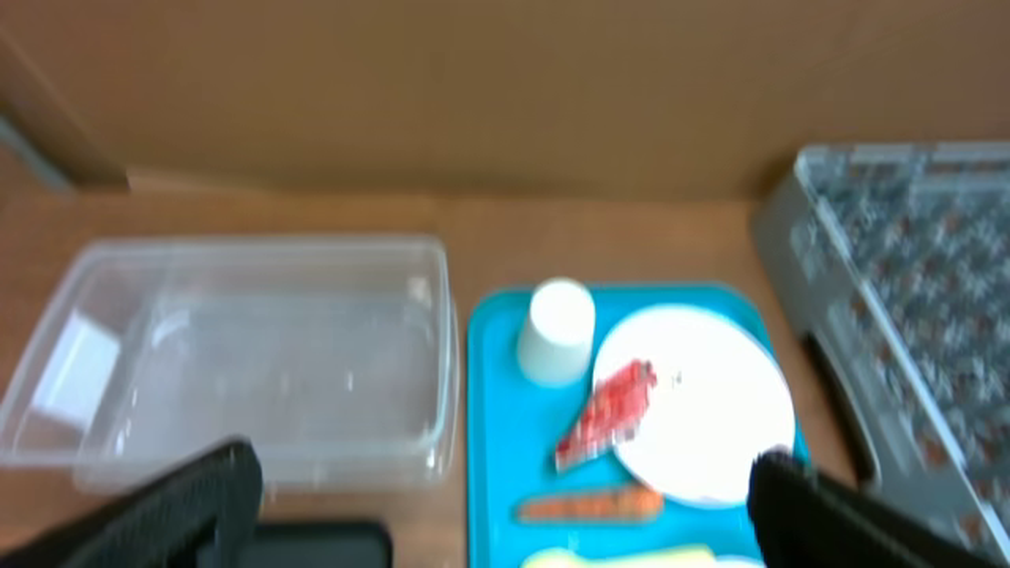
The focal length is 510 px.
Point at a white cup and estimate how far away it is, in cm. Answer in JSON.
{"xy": [556, 336], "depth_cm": 43.3}
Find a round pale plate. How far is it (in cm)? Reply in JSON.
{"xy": [720, 417], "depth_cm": 47.6}
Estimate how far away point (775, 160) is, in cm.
59.1
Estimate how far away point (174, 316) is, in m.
0.515
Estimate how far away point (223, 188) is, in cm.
62.1
